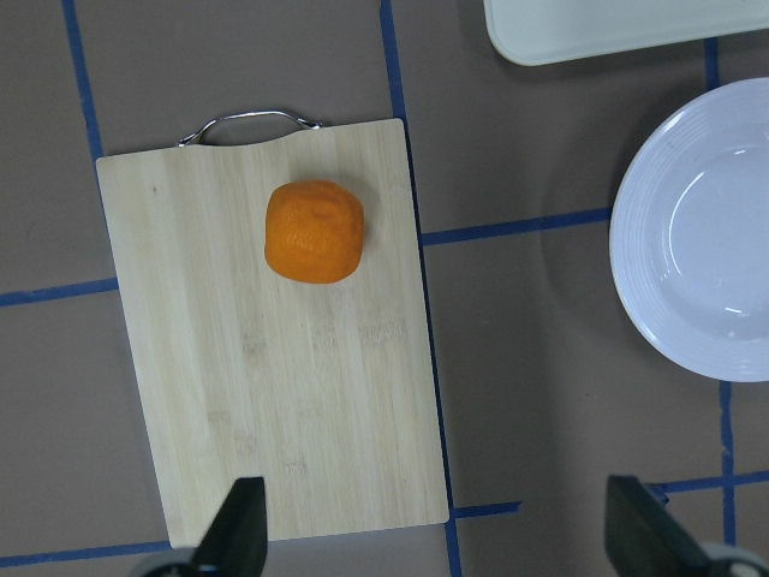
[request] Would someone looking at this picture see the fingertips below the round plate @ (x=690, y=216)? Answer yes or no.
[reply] Yes
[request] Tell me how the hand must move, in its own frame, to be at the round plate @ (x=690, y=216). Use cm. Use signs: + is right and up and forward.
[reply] (22.1, 8.3, 28.7)
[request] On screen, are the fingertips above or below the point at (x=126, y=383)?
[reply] Below
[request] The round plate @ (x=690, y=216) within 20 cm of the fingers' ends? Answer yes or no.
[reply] No
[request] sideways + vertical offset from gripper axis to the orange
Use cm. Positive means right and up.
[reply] (-6.2, 7.7)
